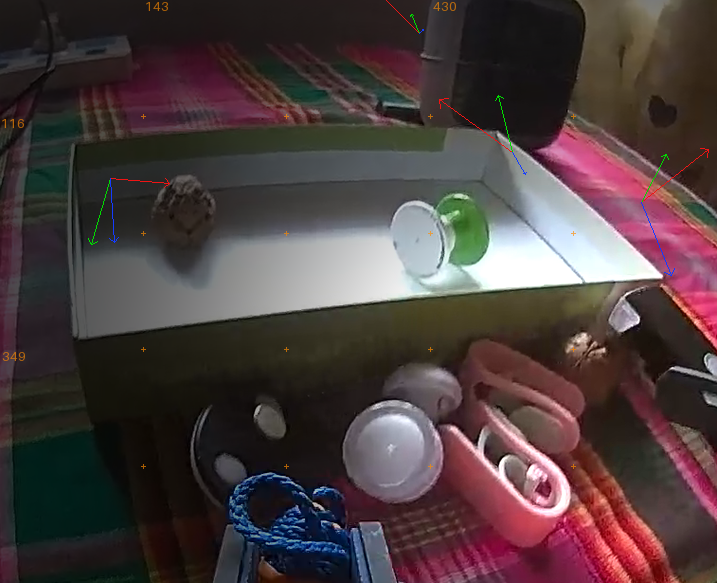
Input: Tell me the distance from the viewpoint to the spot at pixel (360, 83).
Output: I'd say 20.0 inches.
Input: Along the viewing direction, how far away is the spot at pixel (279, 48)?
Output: It's roughly 22.9 inches from the lens.
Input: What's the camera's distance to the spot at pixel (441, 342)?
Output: Looks like 8.1 inches.
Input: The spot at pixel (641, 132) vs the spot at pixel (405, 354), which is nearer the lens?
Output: The spot at pixel (405, 354) is nearer the lens.
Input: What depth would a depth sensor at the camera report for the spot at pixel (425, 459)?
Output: Around 6.1 inches.
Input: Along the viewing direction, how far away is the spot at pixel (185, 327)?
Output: About 6.3 inches from the camera.
